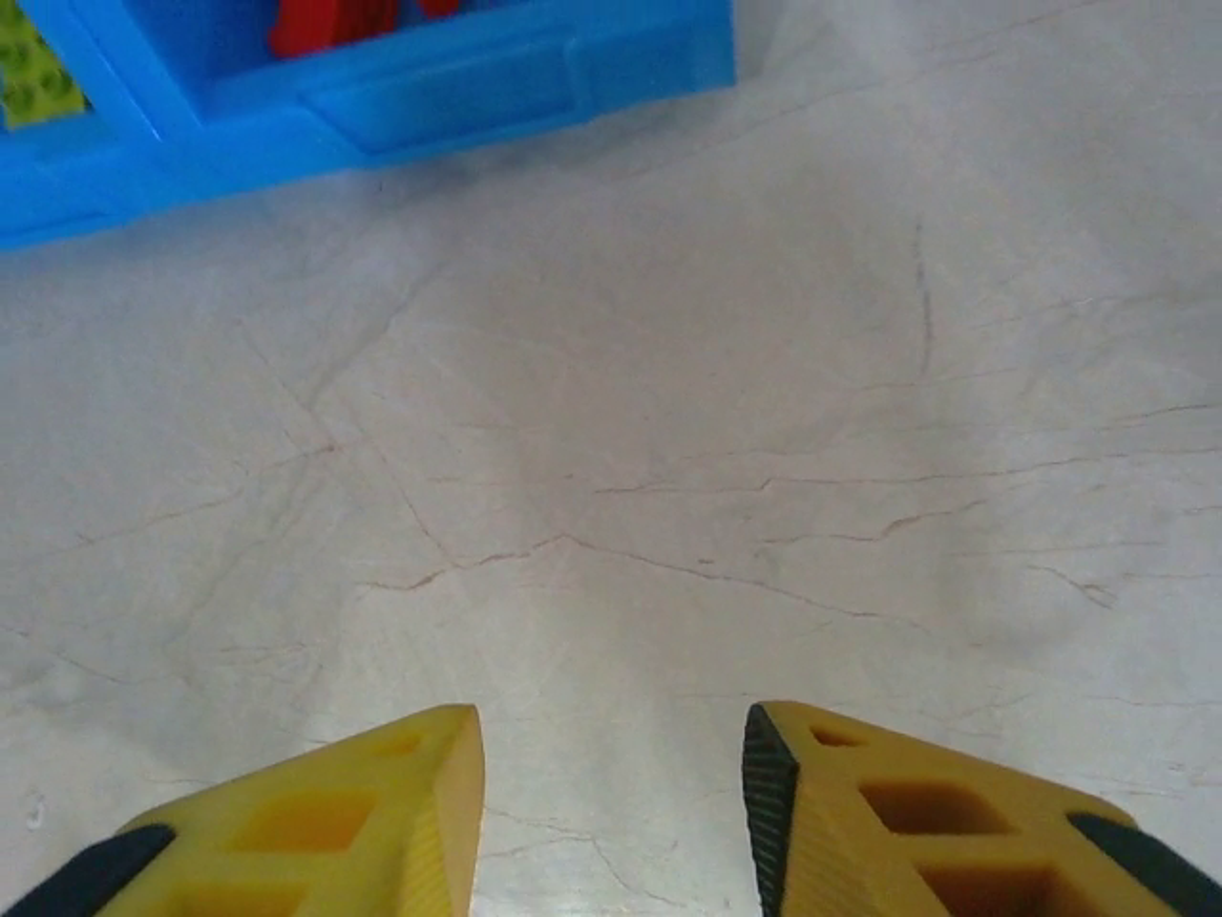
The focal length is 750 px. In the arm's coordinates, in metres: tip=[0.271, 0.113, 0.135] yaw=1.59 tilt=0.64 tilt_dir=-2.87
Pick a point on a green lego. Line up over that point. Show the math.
Green lego: at (41, 90)
Going straight down, the gripper lands at: (692, 651)
Error right in the picture: about -0.213 m
Error up in the picture: about 0.187 m
Picture right, in the arm's axes = (cos(yaw), sin(yaw)) = (cos(1.59), sin(1.59)) = (-0.019, 1.000)
Picture up, in the arm's axes = (-sin(yaw), cos(yaw)) = (-1.000, -0.019)
Move = error right * picture right + error up * picture up = -0.213 * (-0.019, 1.000) + 0.187 * (-1.000, -0.019) = (-0.183, -0.217) m
Target = tip + move = (0.271, 0.113) + (-0.183, -0.217) = (0.088, -0.104) m
Distance to move = sqrt((-0.183)^2 + (-0.217)^2) = 0.284 m
Lined up before moving (within 0.02 m)? 0.284 >= 0.02, so no
